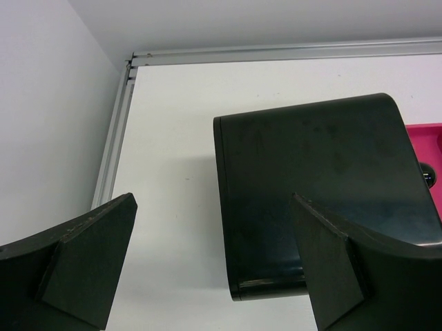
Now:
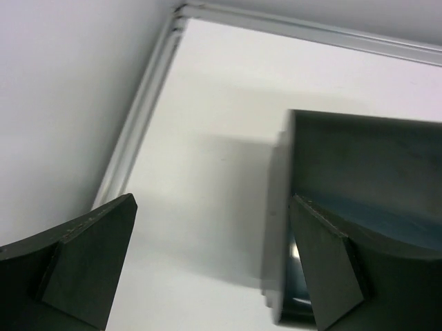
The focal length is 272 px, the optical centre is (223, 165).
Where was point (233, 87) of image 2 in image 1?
[185, 115]
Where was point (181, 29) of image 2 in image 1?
[134, 77]
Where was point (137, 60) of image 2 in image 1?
[102, 111]
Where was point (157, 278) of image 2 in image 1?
[144, 299]
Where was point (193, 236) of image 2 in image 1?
[171, 253]
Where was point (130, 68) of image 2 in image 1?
[97, 119]
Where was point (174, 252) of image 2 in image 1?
[156, 272]
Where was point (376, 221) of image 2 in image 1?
[292, 189]
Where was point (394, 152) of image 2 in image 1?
[298, 131]
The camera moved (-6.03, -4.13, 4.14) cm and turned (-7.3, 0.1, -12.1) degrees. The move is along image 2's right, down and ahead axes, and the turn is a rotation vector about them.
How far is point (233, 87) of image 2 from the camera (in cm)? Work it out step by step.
In image 1: (185, 115)
Lens distortion: small
Corrected for the turn = (185, 115) rotated by (7.3, -0.1, 12.1) degrees = (199, 71)
Parallax in x = 199 - 233 = -34 px
Pixels from centre = 199 - 223 = -24 px
Depth = (focal length * move right - pixels from centre * move ahead) / parallax = (272 * (-6.03) - (-24) * 4.14) / (-34) = (-1640.16 - (-99.36)) / (-34) = -1540.8 / (-34) = 45.3 cm
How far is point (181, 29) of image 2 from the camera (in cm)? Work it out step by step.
In image 1: (134, 77)
Lens distortion: small
Corrected for the turn = (134, 77) rotated by (7.3, -0.1, 12.1) degrees = (154, 19)
Parallax in x = 154 - 181 = -27 px
Pixels from centre = 154 - 223 = -69 px
Depth = (focal length * move right - pixels from centre * move ahead) / parallax = (272 * (-6.03) - (-69) * 4.14) / (-27) = (-1640.16 - (-285.66)) / (-27) = -1354.5 / (-27) = 50.2 cm
